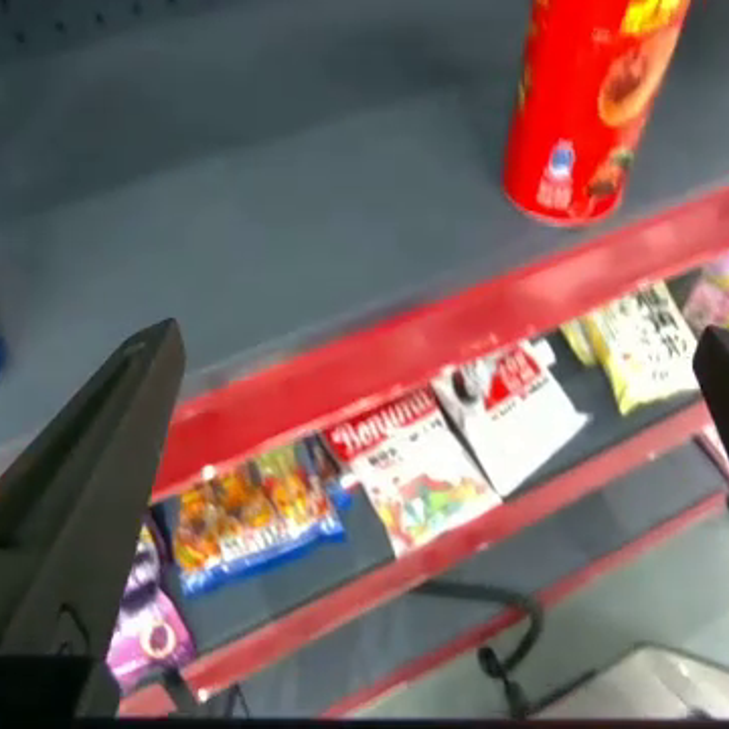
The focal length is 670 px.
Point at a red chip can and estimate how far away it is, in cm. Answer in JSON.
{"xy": [600, 41], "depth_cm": 26.5}
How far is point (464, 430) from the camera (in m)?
0.707
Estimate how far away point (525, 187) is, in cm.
33.8
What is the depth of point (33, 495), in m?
0.087
